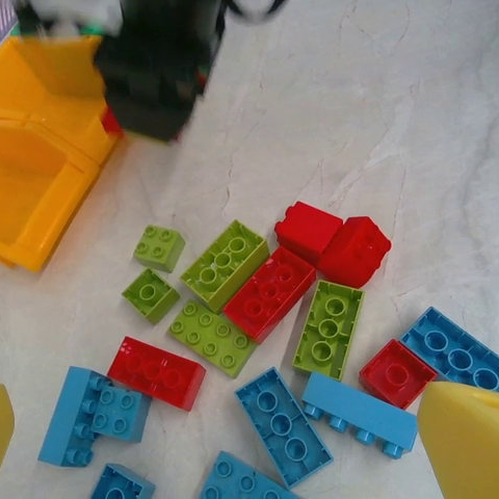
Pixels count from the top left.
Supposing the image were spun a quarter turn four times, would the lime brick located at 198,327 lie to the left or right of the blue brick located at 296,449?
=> left
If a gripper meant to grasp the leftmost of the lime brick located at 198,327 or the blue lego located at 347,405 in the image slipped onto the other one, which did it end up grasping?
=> the blue lego
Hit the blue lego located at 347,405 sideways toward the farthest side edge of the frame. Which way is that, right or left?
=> left
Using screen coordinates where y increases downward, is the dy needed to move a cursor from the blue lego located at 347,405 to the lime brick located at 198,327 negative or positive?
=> negative
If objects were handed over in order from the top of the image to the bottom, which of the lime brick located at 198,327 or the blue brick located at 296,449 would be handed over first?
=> the lime brick
